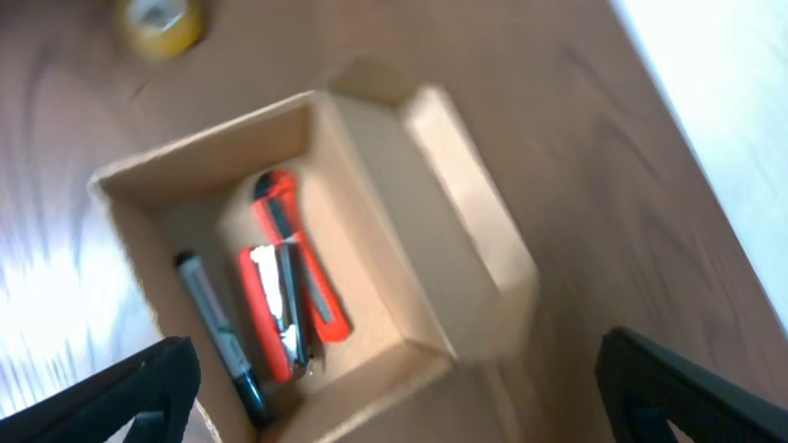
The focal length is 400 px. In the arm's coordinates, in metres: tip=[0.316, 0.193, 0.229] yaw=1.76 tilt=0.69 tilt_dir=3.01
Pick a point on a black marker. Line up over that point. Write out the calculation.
Black marker: pixel (212, 323)
Spot straight below the gripper: (316, 325)
Offset right in the picture: about -0.078 m
Offset up in the picture: about 0.002 m
Picture right, in the arm's axes = (cos(yaw), sin(yaw)) = (cos(1.76), sin(1.76)) = (-0.188, 0.982)
Picture up, in the arm's axes = (-sin(yaw), cos(yaw)) = (-0.982, -0.188)
Move = offset right * picture right + offset up * picture up = -0.078 * (-0.188, 0.982) + 0.002 * (-0.982, -0.188) = (0.013, -0.077) m
Goal = tip + move = (0.316, 0.193) + (0.013, -0.077) = (0.329, 0.116) m
Length of the move = sqrt(0.013^2 + (-0.077)^2) = 0.078 m
Lined up already (within 0.02 m)? 0.078 >= 0.02, so no
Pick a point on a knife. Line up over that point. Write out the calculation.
Knife: pixel (317, 295)
Spot straight below the gripper: (316, 325)
Offset right in the picture: about -0.001 m
Offset up in the picture: about 0.024 m
Picture right, in the arm's axes = (cos(yaw), sin(yaw)) = (cos(1.76), sin(1.76)) = (-0.188, 0.982)
Picture up, in the arm's axes = (-sin(yaw), cos(yaw)) = (-0.982, -0.188)
Move = offset right * picture right + offset up * picture up = -0.001 * (-0.188, 0.982) + 0.024 * (-0.982, -0.188) = (-0.023, -0.005) m
Goal = tip + move = (0.316, 0.193) + (-0.023, -0.005) = (0.293, 0.188) m
Length of the move = sqrt((-0.023)^2 + (-0.005)^2) = 0.024 m
Lined up already (within 0.02 m)? 0.024 >= 0.02, so no
